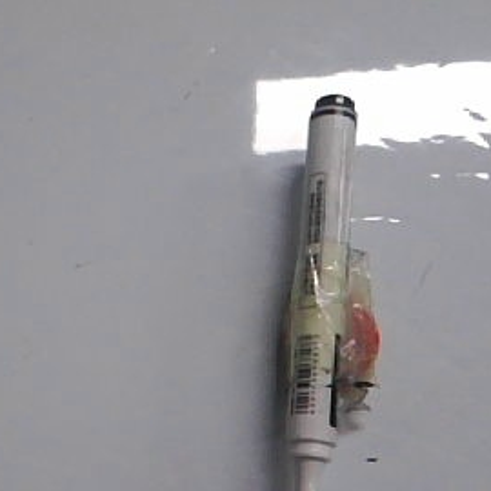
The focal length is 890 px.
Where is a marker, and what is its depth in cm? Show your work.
Pixel: (317, 322)
Opposite edges: (289, 314), (344, 316)
Size in pixels = √((344 − 289)² + (316 − 314)²) = 55 px
Actual size ≈ 1.6 cm
Distance = focal length × actual size / size in pixels = 890 × 1.6 / 55 = 25.9 cm
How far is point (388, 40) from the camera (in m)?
0.315
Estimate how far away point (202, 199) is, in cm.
29.7
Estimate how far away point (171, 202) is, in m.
0.297
